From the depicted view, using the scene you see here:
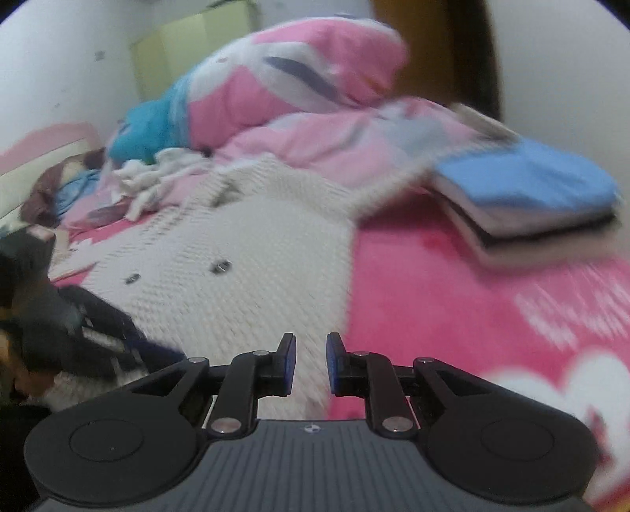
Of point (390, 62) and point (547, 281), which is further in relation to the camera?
point (390, 62)

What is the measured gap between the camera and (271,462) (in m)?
0.047

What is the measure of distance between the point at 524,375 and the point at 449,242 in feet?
0.633

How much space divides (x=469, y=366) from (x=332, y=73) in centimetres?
73.8

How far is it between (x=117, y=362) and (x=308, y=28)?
805 mm

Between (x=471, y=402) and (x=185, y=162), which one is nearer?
(x=471, y=402)

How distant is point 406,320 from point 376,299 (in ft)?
0.127

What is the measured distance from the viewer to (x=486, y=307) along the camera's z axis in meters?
0.227

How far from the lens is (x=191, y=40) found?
154.6cm

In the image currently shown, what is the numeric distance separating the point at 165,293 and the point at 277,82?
627mm

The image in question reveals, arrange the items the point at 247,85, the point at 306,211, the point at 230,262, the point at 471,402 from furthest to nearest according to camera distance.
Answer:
the point at 247,85 → the point at 306,211 → the point at 230,262 → the point at 471,402

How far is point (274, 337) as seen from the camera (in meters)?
0.231

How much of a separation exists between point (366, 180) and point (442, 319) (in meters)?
0.254

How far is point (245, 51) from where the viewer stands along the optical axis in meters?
0.622

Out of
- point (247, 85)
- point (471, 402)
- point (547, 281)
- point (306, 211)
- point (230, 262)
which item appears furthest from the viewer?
point (247, 85)

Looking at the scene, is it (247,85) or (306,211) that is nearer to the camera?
(306,211)

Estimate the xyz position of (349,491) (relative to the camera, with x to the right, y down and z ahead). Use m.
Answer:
(0.006, 0.038, 0.040)

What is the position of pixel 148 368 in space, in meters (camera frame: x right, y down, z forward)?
(-0.136, 0.080, 0.203)

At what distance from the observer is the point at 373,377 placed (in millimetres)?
82

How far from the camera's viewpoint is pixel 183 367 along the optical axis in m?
0.083

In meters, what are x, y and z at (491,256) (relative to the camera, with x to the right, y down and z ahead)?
(0.184, -0.015, 0.266)

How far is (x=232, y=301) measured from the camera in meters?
0.277

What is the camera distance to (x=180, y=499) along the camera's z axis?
0.033 meters
